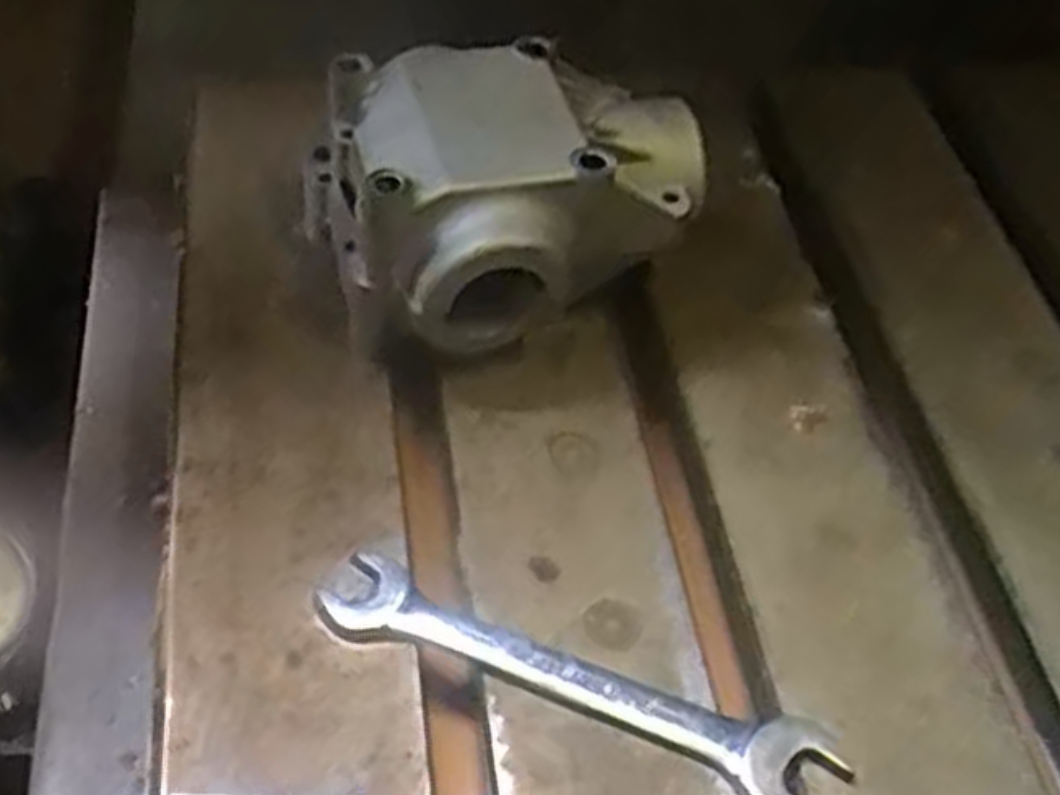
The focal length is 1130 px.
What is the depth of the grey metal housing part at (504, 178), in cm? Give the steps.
Edges: (302, 192), (706, 192)
Physical size ≈ 17.4 cm
Size in pixels = 706 - 302 = 404 px
Distance from the camera = focal length * physical size / size in pixels = 1130 * 17.4 / 404 = 48.7 cm
